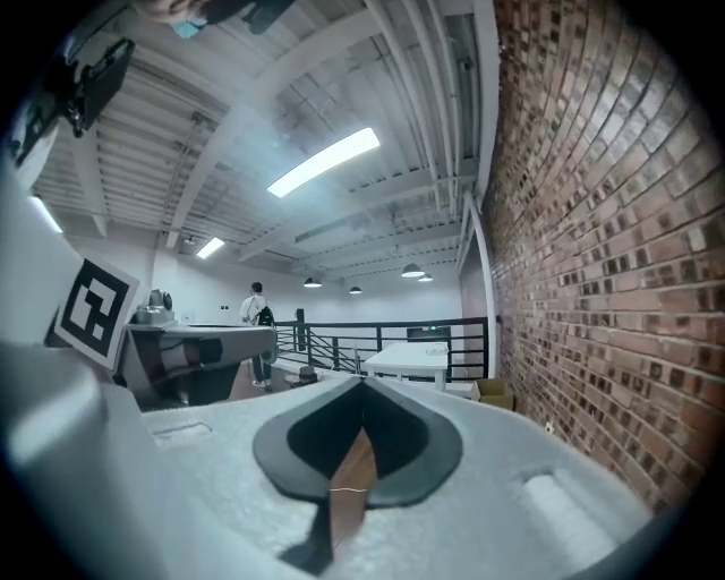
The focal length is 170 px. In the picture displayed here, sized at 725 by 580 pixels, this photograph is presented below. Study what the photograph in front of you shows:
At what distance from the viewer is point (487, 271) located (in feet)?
5.458

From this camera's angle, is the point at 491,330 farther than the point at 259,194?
No

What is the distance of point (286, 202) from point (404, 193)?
1944 mm

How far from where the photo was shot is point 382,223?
10.382ft

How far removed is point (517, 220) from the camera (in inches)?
39.72

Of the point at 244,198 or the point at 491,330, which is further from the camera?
the point at 244,198

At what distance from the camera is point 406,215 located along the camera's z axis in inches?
113.86

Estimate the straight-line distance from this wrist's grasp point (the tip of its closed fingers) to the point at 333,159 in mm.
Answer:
1606

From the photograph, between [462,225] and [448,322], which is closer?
[448,322]

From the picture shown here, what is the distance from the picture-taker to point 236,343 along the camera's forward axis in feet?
0.429

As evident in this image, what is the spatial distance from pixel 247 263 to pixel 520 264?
5.873 m

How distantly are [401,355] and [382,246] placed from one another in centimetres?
334.6

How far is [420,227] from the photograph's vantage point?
150.15 inches

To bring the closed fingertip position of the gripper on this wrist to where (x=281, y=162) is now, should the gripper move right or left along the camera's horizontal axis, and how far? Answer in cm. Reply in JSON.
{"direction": "left", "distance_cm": 103.2}

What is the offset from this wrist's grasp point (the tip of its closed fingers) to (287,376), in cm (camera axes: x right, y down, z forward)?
(-136.7, 148.9, 263.2)

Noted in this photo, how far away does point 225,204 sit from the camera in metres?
2.281

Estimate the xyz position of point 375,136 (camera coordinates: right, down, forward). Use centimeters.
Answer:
(8.4, -113.0, 100.9)

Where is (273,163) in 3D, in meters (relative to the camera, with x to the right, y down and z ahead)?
(-1.148, -1.613, 1.741)

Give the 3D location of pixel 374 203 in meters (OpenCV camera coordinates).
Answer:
(0.153, -1.288, 2.371)

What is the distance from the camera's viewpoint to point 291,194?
241.1cm

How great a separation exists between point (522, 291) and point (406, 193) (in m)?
1.844

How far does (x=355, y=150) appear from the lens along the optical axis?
44.59 inches

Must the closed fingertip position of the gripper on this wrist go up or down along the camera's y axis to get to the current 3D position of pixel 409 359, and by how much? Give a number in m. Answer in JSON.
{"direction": "down", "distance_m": 0.479}

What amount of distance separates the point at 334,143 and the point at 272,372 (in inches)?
151.20

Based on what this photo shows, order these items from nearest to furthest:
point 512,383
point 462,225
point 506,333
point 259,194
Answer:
point 512,383 < point 506,333 < point 259,194 < point 462,225

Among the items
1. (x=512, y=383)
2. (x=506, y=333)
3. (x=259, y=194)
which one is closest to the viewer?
(x=512, y=383)

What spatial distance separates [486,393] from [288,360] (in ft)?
11.526
